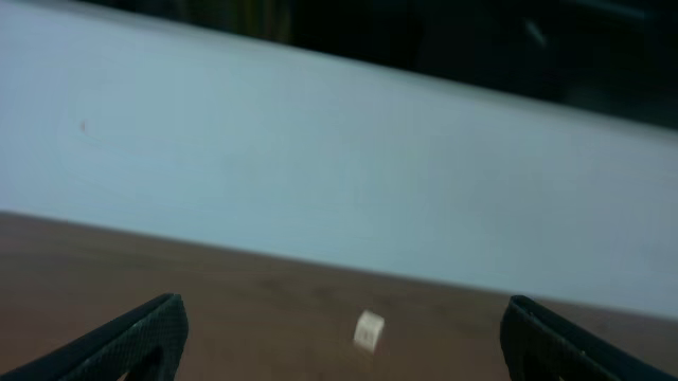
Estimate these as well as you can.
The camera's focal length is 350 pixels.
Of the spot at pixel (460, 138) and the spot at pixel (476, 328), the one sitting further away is the spot at pixel (460, 138).
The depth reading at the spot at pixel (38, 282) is eighteen inches.
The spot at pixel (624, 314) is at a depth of twenty-eight inches.
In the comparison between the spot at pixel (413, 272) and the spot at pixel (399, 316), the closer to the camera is the spot at pixel (399, 316).
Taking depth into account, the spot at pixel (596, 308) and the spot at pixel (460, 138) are eighteen inches apart.
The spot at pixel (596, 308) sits twenty-eight inches from the camera.
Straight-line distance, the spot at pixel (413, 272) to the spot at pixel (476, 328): seven inches.
